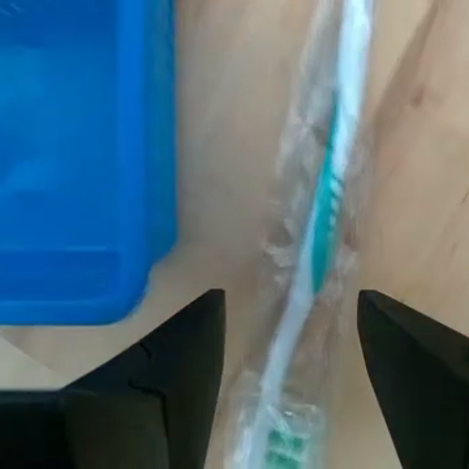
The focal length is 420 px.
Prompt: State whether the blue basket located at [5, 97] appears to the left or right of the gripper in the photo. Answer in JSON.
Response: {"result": "left"}

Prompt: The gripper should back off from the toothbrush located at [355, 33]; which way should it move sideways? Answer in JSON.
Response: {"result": "left"}

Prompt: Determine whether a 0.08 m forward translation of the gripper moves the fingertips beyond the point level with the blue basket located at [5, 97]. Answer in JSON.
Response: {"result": true}

